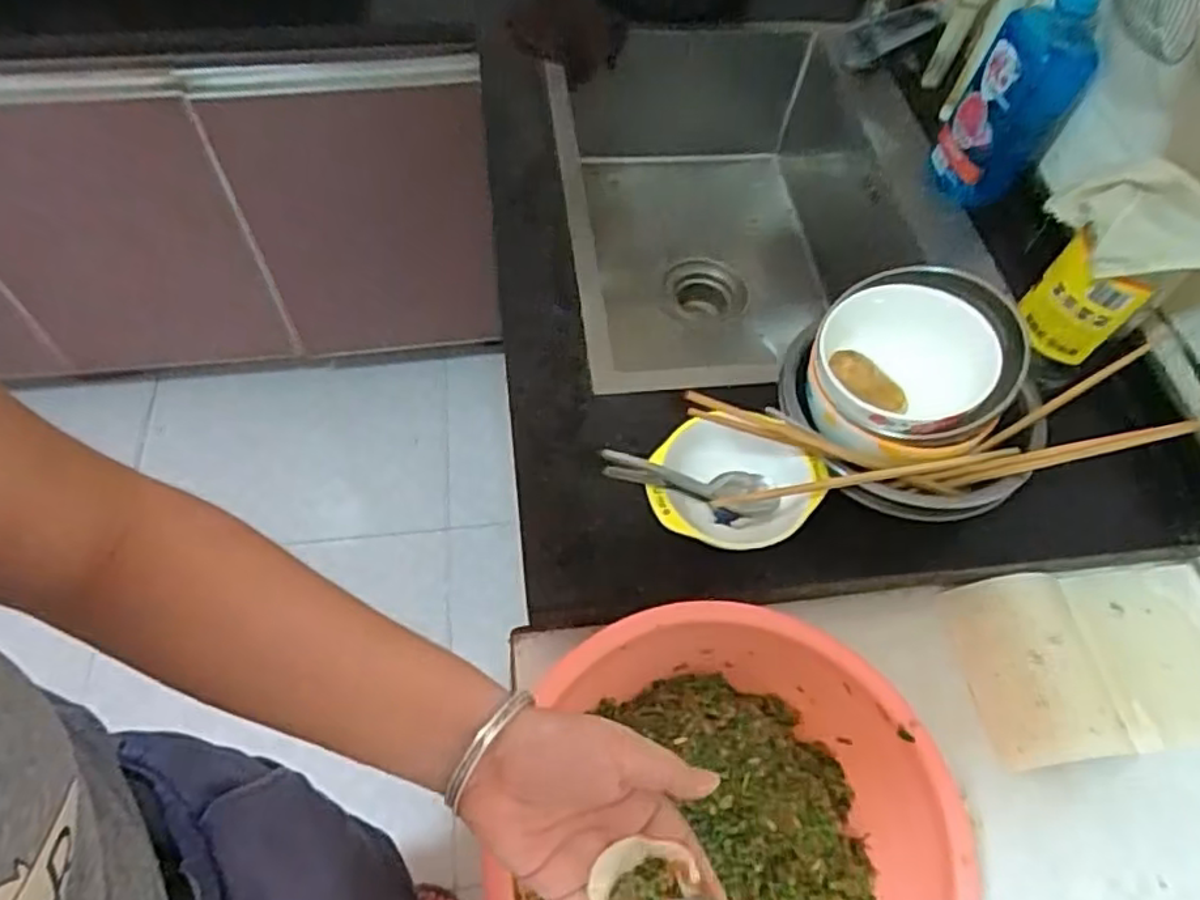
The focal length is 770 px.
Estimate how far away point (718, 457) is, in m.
0.58
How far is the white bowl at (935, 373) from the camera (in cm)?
60.5
